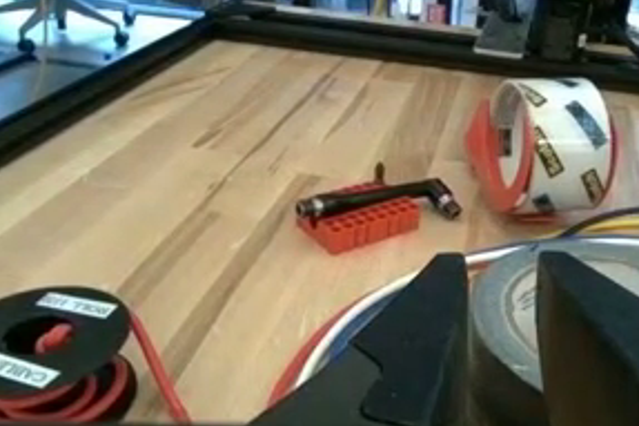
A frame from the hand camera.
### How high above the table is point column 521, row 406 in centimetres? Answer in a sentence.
Point column 521, row 406 is 6.8 centimetres above the table.

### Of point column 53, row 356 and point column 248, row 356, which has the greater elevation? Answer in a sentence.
Of point column 53, row 356 and point column 248, row 356, point column 53, row 356 is higher.

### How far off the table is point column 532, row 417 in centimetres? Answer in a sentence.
Relative to the table, the height of point column 532, row 417 is 6.7 centimetres.

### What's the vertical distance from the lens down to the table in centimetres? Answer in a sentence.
The camera is 23.3 centimetres above the table.

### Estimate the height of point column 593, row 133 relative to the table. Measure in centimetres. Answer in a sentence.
Point column 593, row 133 is 7.3 centimetres above the table.

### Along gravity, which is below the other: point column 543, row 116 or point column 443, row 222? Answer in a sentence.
The one that's lower is point column 443, row 222.

